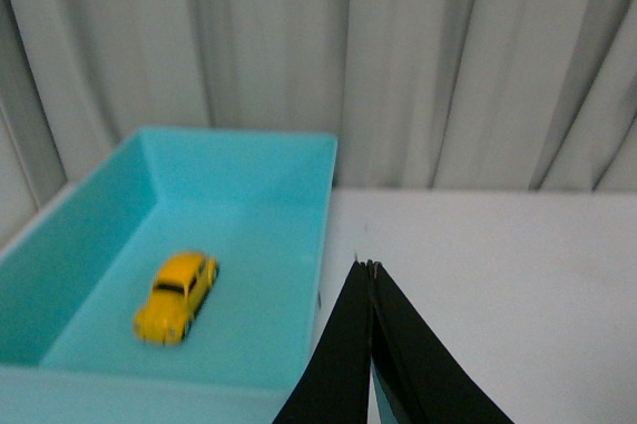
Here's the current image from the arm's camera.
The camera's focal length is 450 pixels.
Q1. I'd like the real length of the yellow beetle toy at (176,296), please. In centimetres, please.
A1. 8.9 cm

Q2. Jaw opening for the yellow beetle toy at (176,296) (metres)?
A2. 0.045 m

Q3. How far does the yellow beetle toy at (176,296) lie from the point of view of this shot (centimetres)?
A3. 38.7 cm

